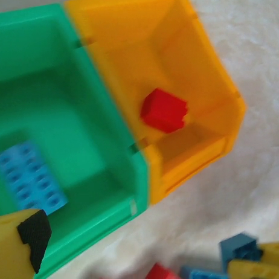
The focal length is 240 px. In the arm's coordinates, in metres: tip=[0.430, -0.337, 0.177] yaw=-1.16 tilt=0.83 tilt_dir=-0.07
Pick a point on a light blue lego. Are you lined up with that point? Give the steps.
Light blue lego: at (31, 179)
Going straight down, the gripper lands at: (99, 209)
Gap right in the picture: about -0.054 m
Gap up in the picture: about 0.024 m
Picture right, in the arm's axes = (cos(yaw), sin(yaw)) = (cos(-1.16), sin(-1.16)) = (0.399, -0.917)
Picture up, in the arm's axes = (-sin(yaw), cos(yaw)) = (0.917, 0.399)
Move = gap right * picture right + gap up * picture up = -0.054 * (0.399, -0.917) + 0.024 * (0.917, 0.399) = (0.000, 0.059) m
Goal = tip + move = (0.430, -0.337) + (0.000, 0.059) = (0.430, -0.278) m
Length of the move = sqrt(0.000^2 + 0.059^2) = 0.059 m
Lined up (within 0.02 m)? 0.059 >= 0.02, so no
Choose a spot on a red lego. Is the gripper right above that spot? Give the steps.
Red lego: at (163, 110)
Going straight down, the gripper lands at: (99, 209)
Gap right in the picture: about 0.059 m
Gap up in the picture: about 0.099 m
Picture right, in the arm's axes = (cos(yaw), sin(yaw)) = (cos(-1.16), sin(-1.16)) = (0.399, -0.917)
Picture up, in the arm's axes = (-sin(yaw), cos(yaw)) = (0.917, 0.399)
Move = gap right * picture right + gap up * picture up = 0.059 * (0.399, -0.917) + 0.099 * (0.917, 0.399) = (0.114, -0.015) m
Goal = tip + move = (0.430, -0.337) + (0.114, -0.015) = (0.544, -0.352) m
Length of the move = sqrt(0.114^2 + (-0.015)^2) = 0.115 m
Lined up (within 0.02 m)? 0.115 >= 0.02, so no
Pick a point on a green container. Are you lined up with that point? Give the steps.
Green container: at (89, 61)
Going straight down, the gripper lands at: (99, 209)
Gap right in the picture: about -0.025 m
Gap up in the picture: about 0.108 m
Picture right, in the arm's axes = (cos(yaw), sin(yaw)) = (cos(-1.16), sin(-1.16)) = (0.399, -0.917)
Picture up, in the arm's axes = (-sin(yaw), cos(yaw)) = (0.917, 0.399)
Move = gap right * picture right + gap up * picture up = -0.025 * (0.399, -0.917) + 0.108 * (0.917, 0.399) = (0.089, 0.066) m
Goal = tip + move = (0.430, -0.337) + (0.089, 0.066) = (0.519, -0.271) m
Length of the move = sqrt(0.089^2 + 0.066^2) = 0.111 m
Lined up (within 0.02 m)? 0.111 >= 0.02, so no
